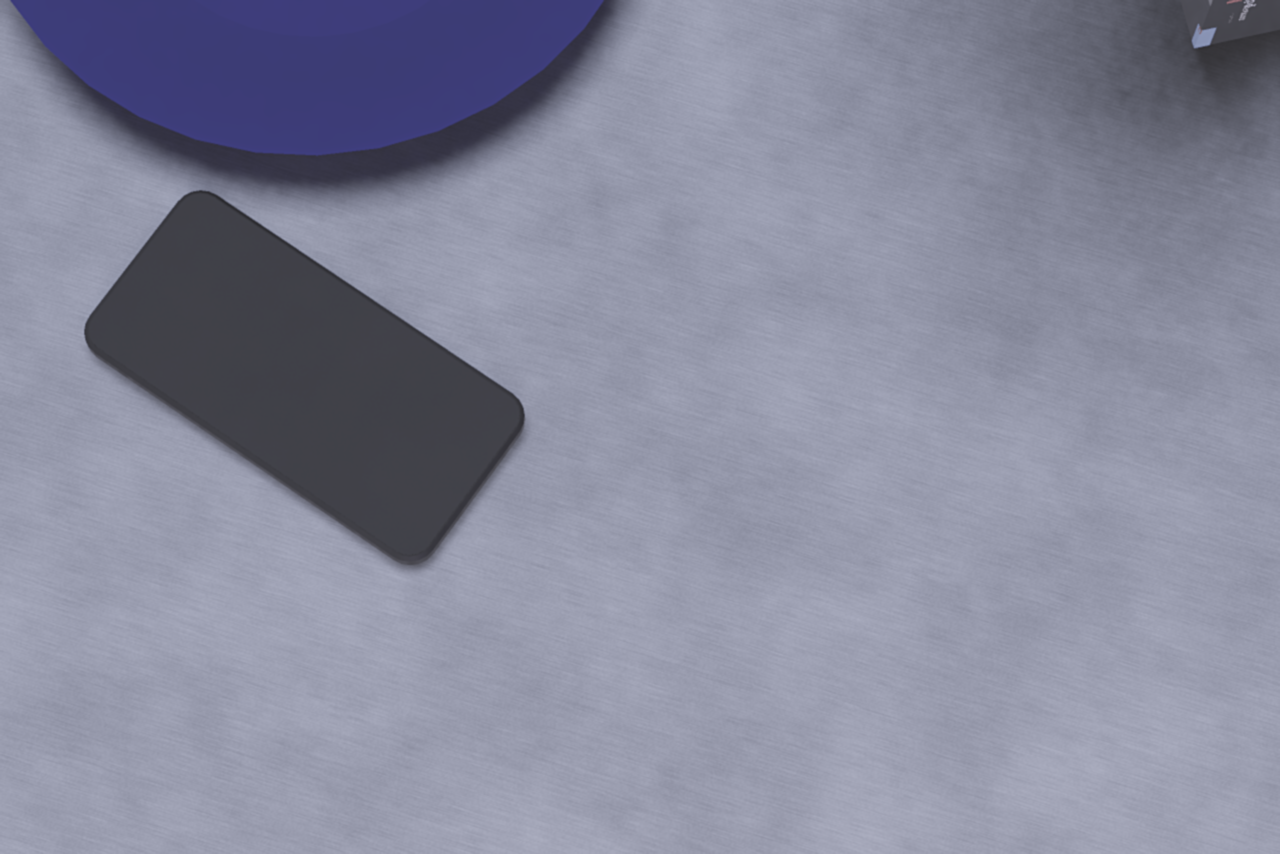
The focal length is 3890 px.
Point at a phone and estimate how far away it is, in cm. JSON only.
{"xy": [305, 376], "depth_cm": 140.4}
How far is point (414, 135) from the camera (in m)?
1.412
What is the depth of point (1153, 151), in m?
1.438
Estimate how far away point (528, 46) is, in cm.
142.6
